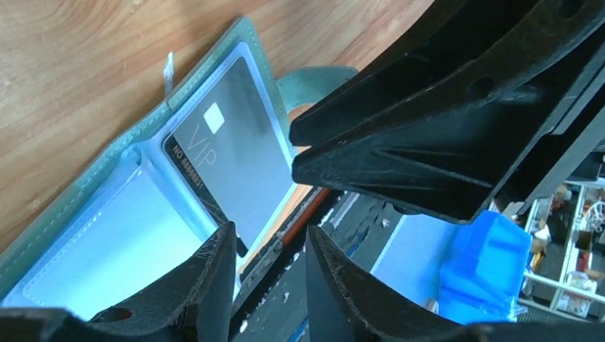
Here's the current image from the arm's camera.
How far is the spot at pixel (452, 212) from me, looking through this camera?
Roughly 184 mm
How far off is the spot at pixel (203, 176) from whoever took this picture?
Roughly 173 mm
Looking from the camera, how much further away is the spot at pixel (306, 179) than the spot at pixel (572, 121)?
Roughly 29 mm
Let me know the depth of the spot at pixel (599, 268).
Roughly 4299 mm
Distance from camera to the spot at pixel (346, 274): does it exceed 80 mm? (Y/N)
Y
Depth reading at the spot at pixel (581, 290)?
Roughly 4004 mm
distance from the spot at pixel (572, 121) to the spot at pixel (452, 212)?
Roughly 56 mm
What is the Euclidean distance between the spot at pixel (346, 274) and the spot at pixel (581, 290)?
Roughly 4789 mm
